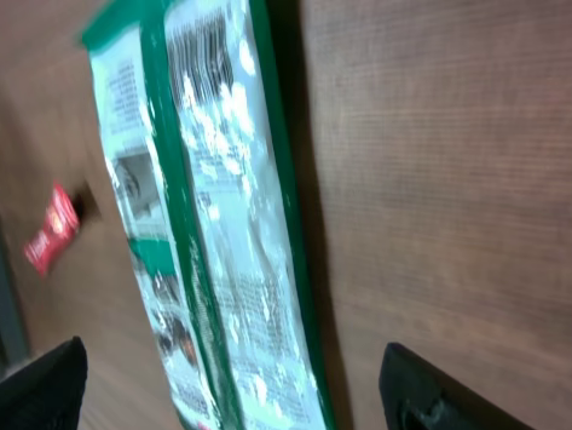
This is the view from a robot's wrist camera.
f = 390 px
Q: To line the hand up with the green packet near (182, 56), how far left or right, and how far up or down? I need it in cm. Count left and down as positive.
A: [2, -6]
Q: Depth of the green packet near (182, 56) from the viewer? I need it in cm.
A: 17
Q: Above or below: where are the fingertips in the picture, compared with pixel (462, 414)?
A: above
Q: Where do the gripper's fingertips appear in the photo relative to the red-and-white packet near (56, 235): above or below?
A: below
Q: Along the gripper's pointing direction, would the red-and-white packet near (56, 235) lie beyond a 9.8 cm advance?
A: yes
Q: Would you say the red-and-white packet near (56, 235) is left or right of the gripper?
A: left
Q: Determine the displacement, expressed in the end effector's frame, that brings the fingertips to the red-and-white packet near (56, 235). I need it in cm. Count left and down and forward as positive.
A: [15, 8, 22]
